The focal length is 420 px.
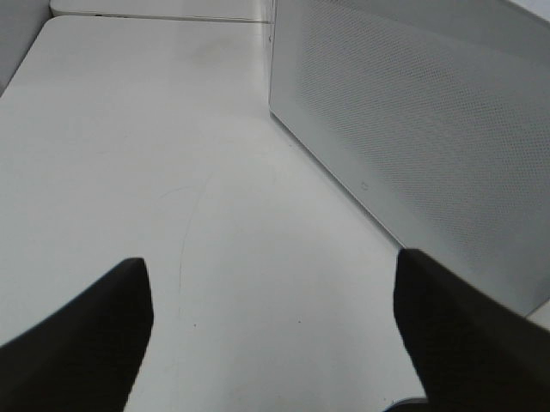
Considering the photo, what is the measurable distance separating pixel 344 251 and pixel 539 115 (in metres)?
0.216

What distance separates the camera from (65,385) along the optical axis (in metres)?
0.074

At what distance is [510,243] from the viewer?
30.3 cm

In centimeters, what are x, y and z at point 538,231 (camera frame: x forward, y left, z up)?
(28.0, -17.3, -2.9)

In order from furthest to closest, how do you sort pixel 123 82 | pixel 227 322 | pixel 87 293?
pixel 123 82, pixel 227 322, pixel 87 293

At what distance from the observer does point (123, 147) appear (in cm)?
49.4

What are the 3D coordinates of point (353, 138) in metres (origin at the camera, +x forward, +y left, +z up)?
(0.412, -0.078, 0.047)

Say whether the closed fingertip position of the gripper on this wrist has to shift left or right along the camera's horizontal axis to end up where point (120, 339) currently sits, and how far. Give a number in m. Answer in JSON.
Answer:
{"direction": "left", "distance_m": 0.035}

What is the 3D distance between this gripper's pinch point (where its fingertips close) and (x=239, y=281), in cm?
27.7

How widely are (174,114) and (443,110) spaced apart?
33.8 cm

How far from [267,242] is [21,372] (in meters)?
0.355

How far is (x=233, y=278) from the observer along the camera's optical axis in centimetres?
39.2

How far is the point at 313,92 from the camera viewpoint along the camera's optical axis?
0.439 meters

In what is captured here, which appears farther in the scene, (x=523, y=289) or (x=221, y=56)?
(x=221, y=56)

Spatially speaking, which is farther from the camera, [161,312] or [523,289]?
[161,312]

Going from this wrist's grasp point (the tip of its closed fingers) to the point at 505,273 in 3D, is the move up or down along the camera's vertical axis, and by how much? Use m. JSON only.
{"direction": "down", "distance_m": 0.032}

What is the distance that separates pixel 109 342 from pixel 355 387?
0.292 m

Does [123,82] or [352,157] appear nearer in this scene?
[352,157]

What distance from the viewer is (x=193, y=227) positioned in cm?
42.7

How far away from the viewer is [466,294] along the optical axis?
0.303 feet

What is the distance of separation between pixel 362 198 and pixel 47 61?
1.541 feet

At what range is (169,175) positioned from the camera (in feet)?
1.540

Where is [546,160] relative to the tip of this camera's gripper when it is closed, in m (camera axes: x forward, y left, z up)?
(0.137, -0.165, 0.048)

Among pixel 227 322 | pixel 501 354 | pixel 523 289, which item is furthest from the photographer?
pixel 227 322

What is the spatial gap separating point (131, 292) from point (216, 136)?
42.1cm

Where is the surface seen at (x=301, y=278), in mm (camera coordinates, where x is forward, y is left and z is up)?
(397, -26, -86)

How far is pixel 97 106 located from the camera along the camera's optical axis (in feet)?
1.766
